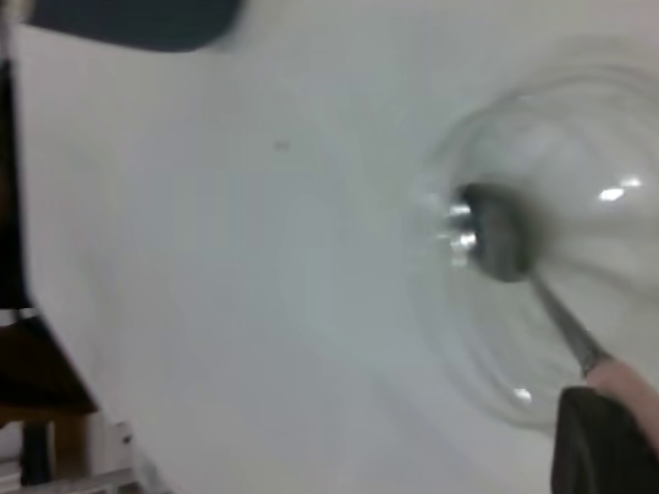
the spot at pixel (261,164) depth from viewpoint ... 32 cm.
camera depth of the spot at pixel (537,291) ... 19 cm.
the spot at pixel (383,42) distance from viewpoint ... 24 cm.
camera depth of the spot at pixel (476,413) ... 22 cm.
